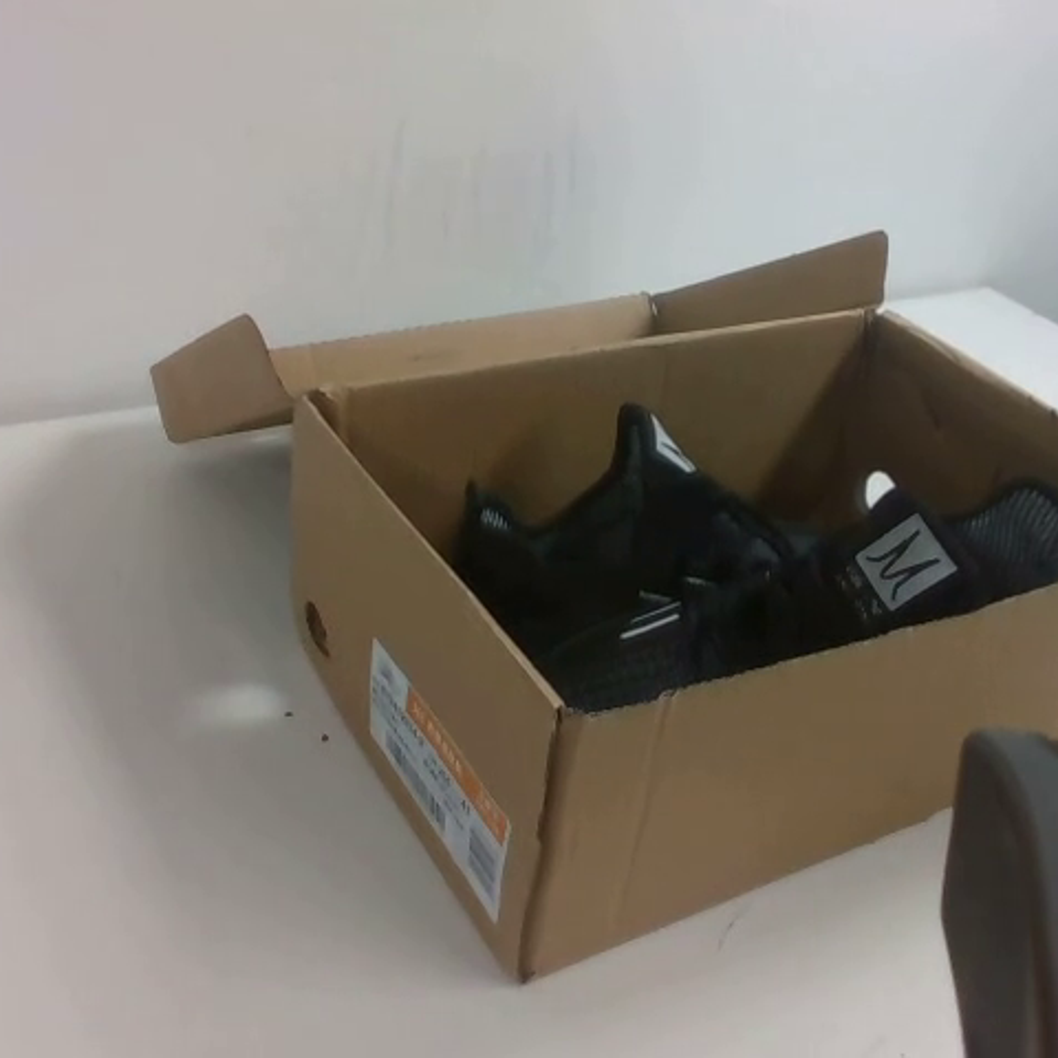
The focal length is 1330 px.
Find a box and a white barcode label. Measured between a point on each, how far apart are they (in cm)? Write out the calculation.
Box: at (578, 832), depth ~ 43.0 cm
White barcode label: at (470, 825), depth ~ 46.7 cm
Gap across the image ~ 3.8 cm
Depth gap = 46.7 - 43.0 = 3.7 cm
Straight-line distance = sqrt(gap across the image**2 + depth gap**2) = sqrt(3.8**2 + 3.7**2) = 5.3 cm
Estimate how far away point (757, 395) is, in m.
0.671
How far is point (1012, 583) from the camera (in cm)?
54.1
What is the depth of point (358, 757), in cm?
55.3
